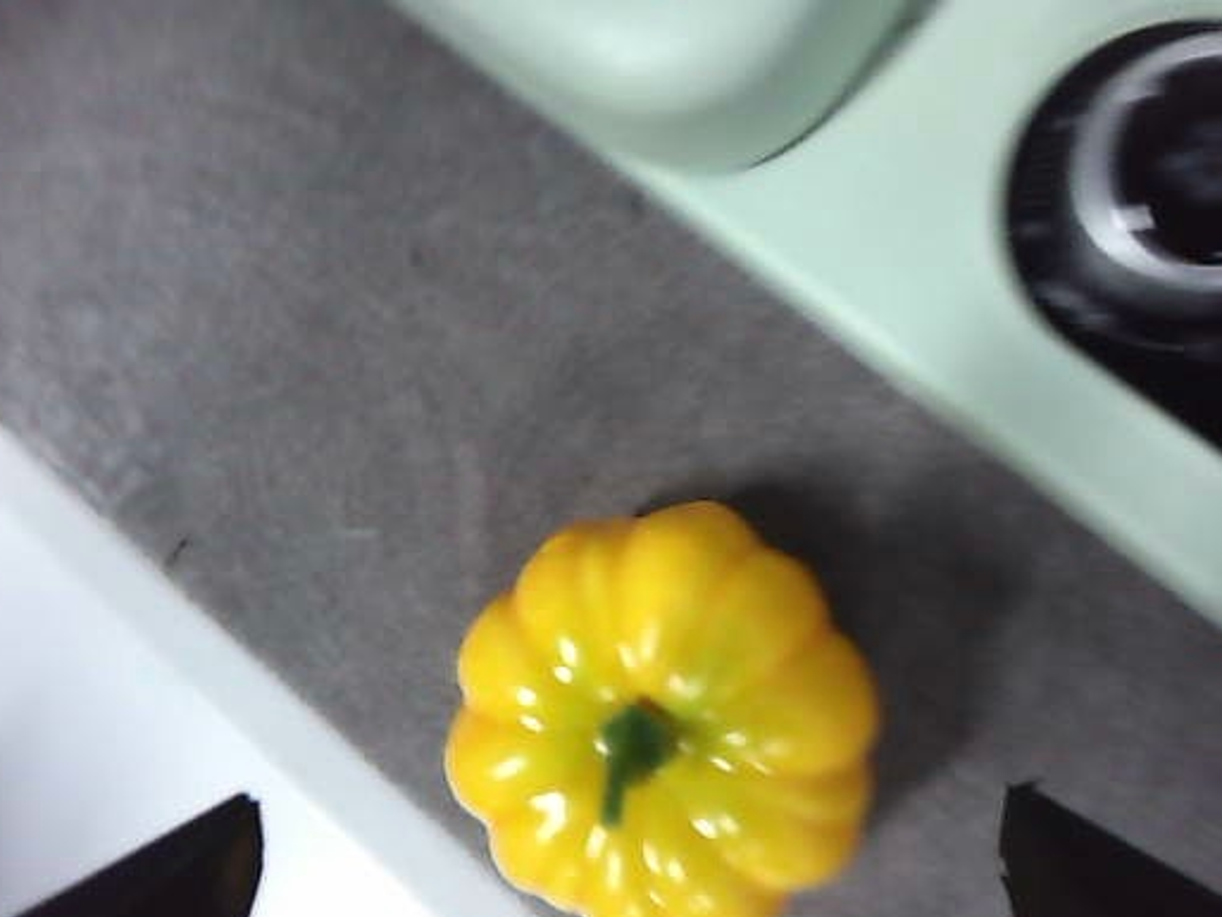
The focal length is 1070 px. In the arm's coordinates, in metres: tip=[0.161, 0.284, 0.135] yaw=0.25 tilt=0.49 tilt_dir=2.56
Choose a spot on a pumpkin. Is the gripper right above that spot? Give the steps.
Pumpkin: pixel (661, 725)
Spot straight below the gripper: (759, 738)
Error right in the image ≈ -0.017 m
Error up in the image ≈ 0.001 m
Image right, in the arm's axes = (cos(yaw), sin(yaw)) = (cos(0.25), sin(0.25)) = (0.969, 0.247)
Image up, in the arm's axes = (-sin(yaw), cos(yaw)) = (-0.247, 0.969)
Move = error right * image right + error up * image up = -0.017 * (0.969, 0.247) + 0.001 * (-0.247, 0.969) = (-0.017, -0.003) m
New position = tip + move = (0.161, 0.284) + (-0.017, -0.003) = (0.144, 0.281) m
Distance to move = sqrt((-0.017)^2 + (-0.003)^2) = 0.017 m
Lined up (within 0.02 m)? 0.017 < 0.02, so yes
